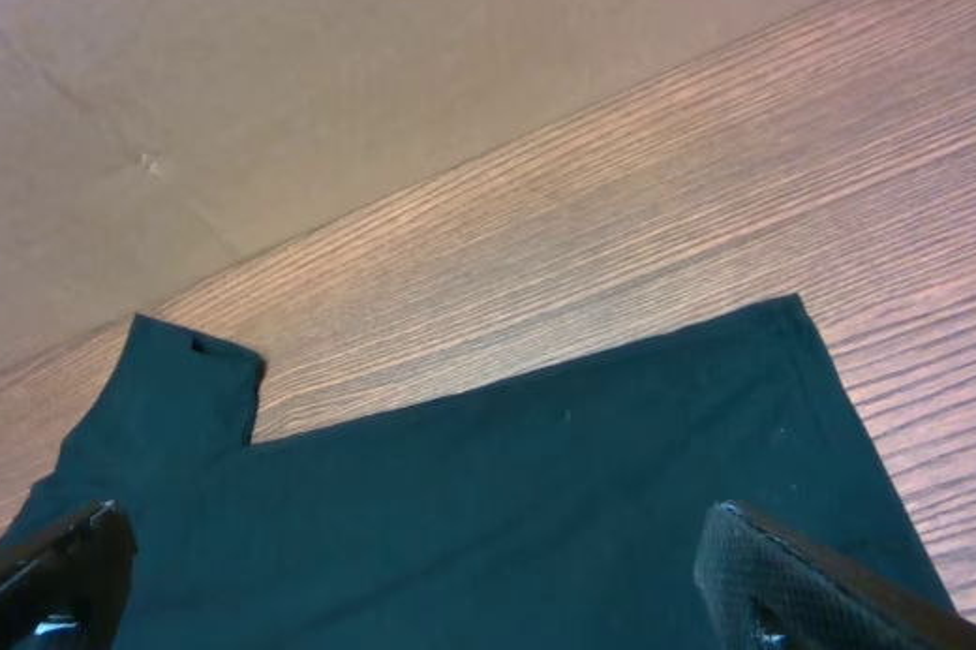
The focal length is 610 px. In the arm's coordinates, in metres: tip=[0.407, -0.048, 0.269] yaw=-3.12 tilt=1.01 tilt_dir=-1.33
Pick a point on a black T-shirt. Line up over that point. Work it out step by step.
Black T-shirt: at (477, 519)
Where the gripper would land: (584, 634)
Offset right in the image ~ -0.055 m
Offset up in the image ~ 0.062 m
Image right, in the arm's axes = (cos(yaw), sin(yaw)) = (cos(-3.12), sin(-3.12)) = (-1.000, -0.022)
Image up, in the arm's axes = (-sin(yaw), cos(yaw)) = (0.022, -1.000)
Move = offset right * image right + offset up * image up = -0.055 * (-1.000, -0.022) + 0.062 * (0.022, -1.000) = (0.056, -0.061) m
Goal = tip + move = (0.407, -0.048) + (0.056, -0.061) = (0.463, -0.109) m
Length of the move = sqrt(0.056**2 + (-0.061)**2) = 0.083 m
Lined up already (within 0.02 m)? 0.083 >= 0.02, so no
